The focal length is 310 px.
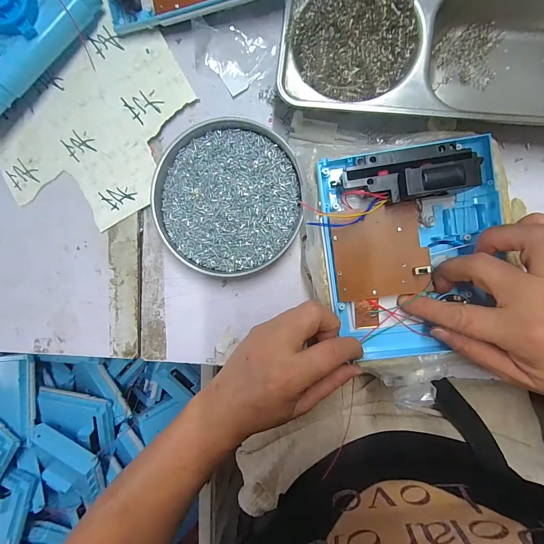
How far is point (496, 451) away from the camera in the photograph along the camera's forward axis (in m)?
0.289

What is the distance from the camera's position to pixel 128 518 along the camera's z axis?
0.820 ft

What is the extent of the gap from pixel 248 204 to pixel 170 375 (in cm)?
44.5

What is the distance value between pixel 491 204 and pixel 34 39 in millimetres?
411

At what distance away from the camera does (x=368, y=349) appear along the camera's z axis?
259 mm

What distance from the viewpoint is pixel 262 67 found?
290mm

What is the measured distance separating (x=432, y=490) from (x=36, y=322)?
38.0 centimetres

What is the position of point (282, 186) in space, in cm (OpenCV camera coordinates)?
(0.9, -7.7, 28.2)

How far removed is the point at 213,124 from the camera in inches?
11.06

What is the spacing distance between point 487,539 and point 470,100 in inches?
12.25

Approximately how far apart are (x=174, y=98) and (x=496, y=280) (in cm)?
30.9

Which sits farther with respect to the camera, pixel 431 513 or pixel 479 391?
pixel 479 391

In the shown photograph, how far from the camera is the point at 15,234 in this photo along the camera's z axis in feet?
1.051

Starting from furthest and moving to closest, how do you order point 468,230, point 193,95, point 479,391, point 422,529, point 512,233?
point 479,391, point 193,95, point 468,230, point 512,233, point 422,529

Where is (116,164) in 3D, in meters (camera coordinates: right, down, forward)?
(-0.152, -0.105, 0.301)

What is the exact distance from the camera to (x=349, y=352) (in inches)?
9.01

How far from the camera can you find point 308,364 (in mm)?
219

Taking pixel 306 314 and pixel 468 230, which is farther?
pixel 468 230

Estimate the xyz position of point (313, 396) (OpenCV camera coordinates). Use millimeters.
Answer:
(33, 99, 246)

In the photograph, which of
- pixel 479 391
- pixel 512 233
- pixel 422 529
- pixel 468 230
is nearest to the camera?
pixel 422 529

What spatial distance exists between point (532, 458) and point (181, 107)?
503mm

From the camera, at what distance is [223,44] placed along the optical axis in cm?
29.0

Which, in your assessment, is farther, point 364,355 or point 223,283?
point 223,283
